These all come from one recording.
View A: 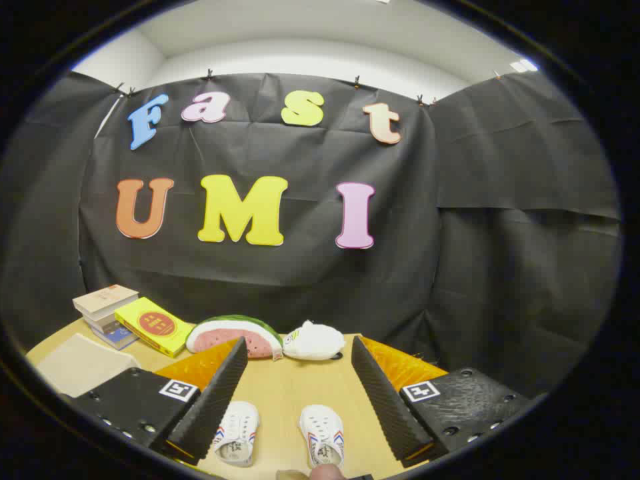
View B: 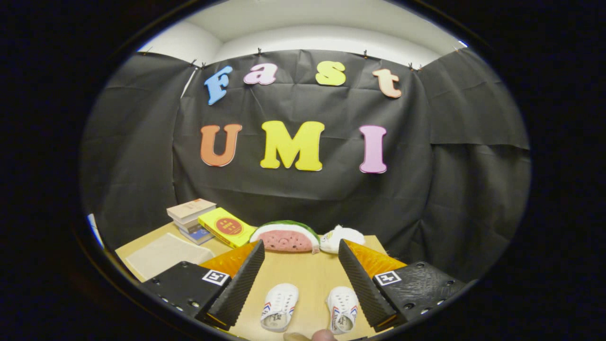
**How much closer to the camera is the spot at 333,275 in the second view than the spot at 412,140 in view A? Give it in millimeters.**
468 millimeters

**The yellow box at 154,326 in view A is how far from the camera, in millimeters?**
480 millimeters

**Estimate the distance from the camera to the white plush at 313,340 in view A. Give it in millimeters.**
552 millimeters

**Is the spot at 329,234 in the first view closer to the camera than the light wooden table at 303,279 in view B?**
No

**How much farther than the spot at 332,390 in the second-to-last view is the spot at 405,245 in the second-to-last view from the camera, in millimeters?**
486 millimeters

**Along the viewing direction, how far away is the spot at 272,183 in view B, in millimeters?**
872 millimeters

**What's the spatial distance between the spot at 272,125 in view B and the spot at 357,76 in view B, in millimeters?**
695 millimeters

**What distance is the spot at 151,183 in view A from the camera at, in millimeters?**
734 millimeters

